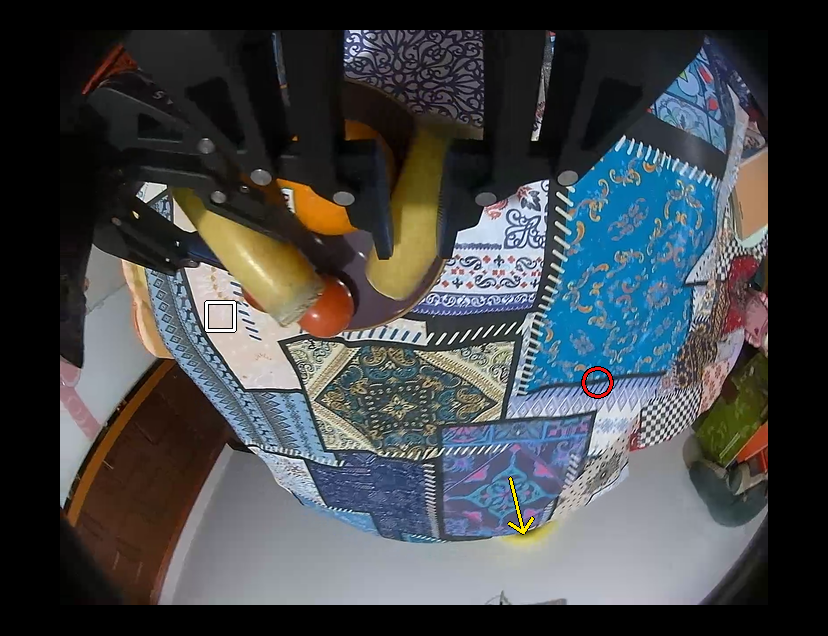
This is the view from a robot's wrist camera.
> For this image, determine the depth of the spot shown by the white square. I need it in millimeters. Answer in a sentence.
The camera is 238 mm from the spot shown by the white square.
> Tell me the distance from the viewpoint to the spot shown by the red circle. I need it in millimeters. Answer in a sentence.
The depth is 261 mm.
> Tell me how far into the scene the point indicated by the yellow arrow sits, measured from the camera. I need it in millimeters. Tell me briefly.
Depth: 813 mm.
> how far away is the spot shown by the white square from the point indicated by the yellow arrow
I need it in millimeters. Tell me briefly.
Close to 1266 mm.
